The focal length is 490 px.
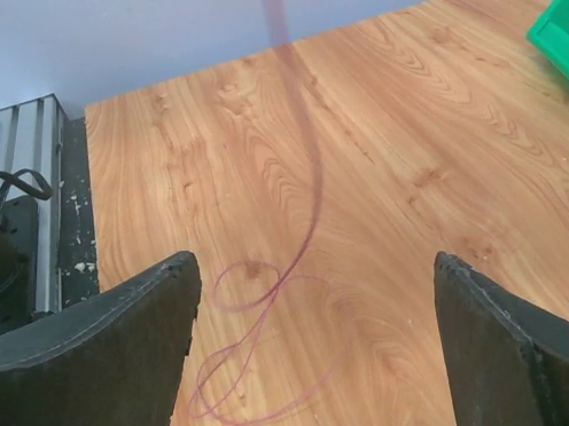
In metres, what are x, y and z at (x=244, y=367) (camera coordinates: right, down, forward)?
(-0.025, 0.100, 0.326)

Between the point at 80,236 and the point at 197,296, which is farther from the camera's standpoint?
the point at 80,236

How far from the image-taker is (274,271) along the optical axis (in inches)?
14.86

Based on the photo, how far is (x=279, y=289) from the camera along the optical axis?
36.5 cm

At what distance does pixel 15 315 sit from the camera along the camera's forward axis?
0.385 metres

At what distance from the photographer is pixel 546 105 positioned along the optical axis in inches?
17.95

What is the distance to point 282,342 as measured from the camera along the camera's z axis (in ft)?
1.092

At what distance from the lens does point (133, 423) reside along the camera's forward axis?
105 millimetres

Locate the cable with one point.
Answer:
[252, 333]

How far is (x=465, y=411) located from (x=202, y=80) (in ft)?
1.837

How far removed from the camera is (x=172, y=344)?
0.418 feet

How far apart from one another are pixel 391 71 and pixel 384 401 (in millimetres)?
383

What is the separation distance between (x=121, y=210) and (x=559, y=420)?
0.443 metres

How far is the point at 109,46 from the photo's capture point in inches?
24.66

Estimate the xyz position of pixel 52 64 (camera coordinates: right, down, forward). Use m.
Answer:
(-0.281, -0.181, 0.625)

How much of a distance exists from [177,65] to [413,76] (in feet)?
1.025

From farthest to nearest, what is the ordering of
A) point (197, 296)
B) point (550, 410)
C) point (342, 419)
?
1. point (342, 419)
2. point (197, 296)
3. point (550, 410)

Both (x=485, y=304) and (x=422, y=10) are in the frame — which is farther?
(x=422, y=10)
